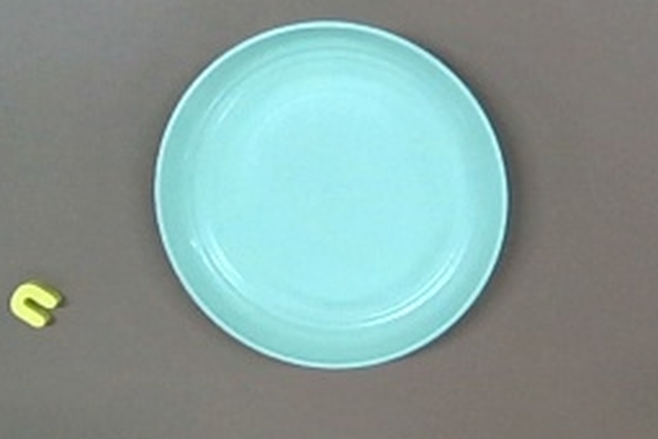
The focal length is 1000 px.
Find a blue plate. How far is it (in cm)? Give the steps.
Pixel: (330, 170)
Endpoints: (206, 71), (455, 319)
Size in pixels = √((455 - 206)² + (319 - 71)²) = 351 px
Physical size ≈ 19.9 cm
Depth = focal length × physical size / size in pixels = 1000 × 19.9 / 351 = 56.7 cm
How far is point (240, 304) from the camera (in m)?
0.586
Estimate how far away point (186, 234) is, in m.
0.574
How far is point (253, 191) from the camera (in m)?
0.578
